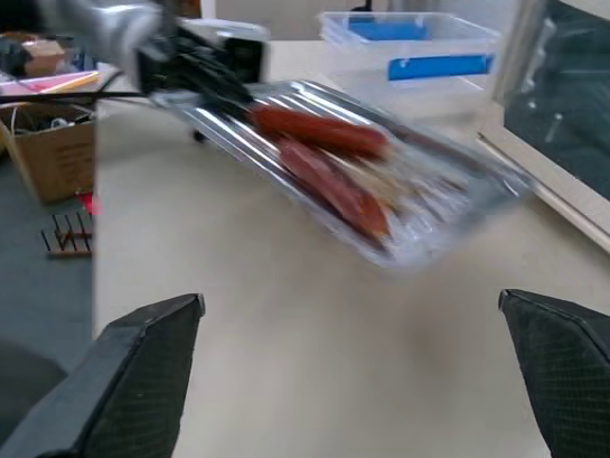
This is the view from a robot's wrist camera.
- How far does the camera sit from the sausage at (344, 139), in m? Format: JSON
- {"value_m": 0.267}
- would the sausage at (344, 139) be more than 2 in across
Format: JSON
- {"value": false}
